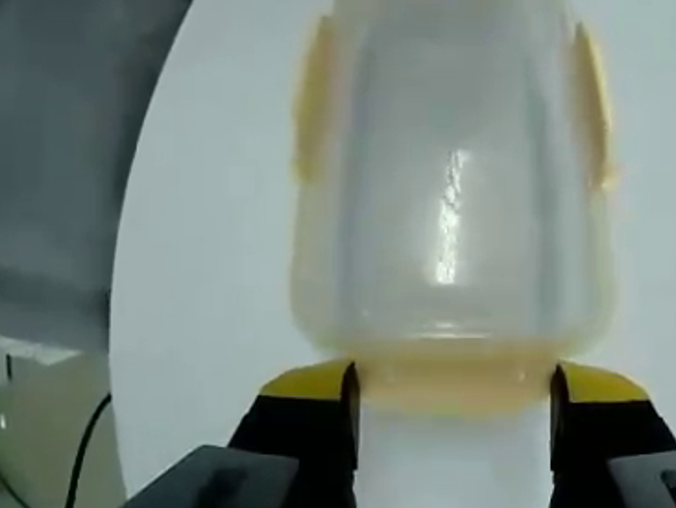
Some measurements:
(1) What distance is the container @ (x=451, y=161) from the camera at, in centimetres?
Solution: 17.8 cm.
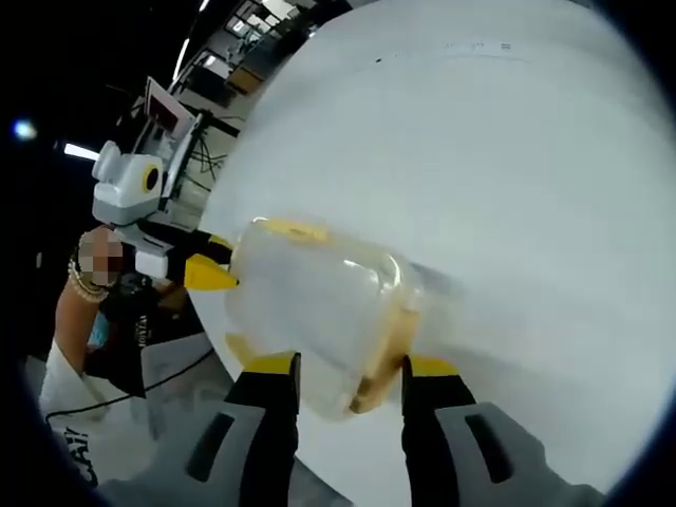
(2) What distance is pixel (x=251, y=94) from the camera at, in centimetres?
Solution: 345.5 cm.
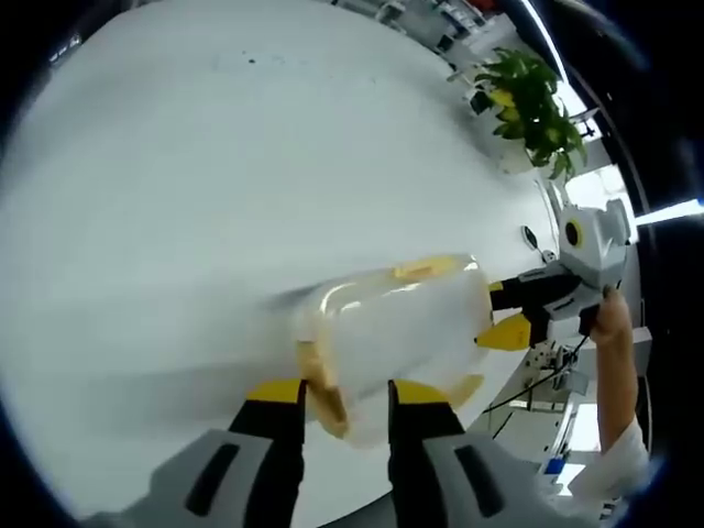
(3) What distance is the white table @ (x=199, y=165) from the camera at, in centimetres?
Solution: 15.6 cm.
